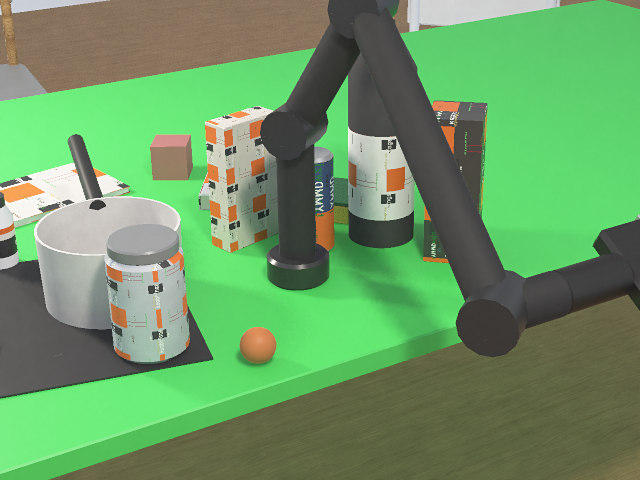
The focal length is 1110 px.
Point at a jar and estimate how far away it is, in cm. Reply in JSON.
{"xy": [147, 293], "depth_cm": 115.3}
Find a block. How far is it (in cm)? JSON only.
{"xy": [171, 157], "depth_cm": 167.3}
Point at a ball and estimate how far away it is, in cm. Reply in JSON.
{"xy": [258, 345], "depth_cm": 117.4}
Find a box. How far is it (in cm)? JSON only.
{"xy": [240, 180], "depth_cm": 142.4}
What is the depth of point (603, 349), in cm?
253.6
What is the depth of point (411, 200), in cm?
145.3
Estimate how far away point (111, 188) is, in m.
1.636
